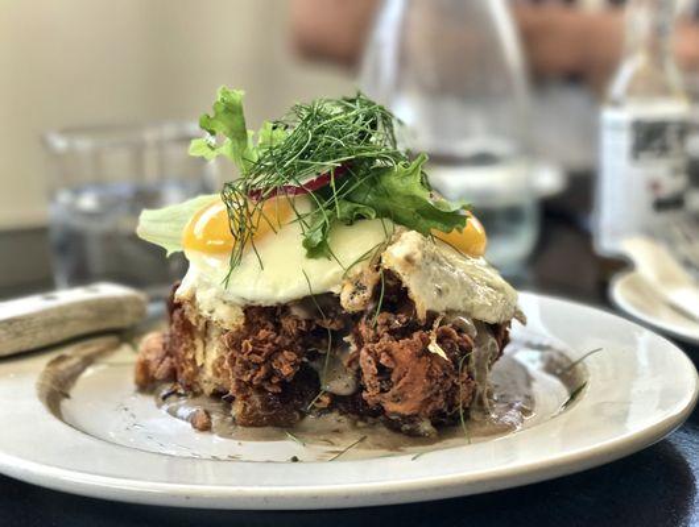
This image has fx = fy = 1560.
Which is nearer to us in this shot, the bottle label or the fried egg at (350, 254)? The fried egg
From the camera, how far is the green lettuce leaf at (408, 199)? I need it in cm. 49.3 cm
What's the depth of the plated food stack in this frame? I need it in cm. 48.4 cm
Depth to the glass of water at (118, 200), please. I need it in cm. 81.0 cm
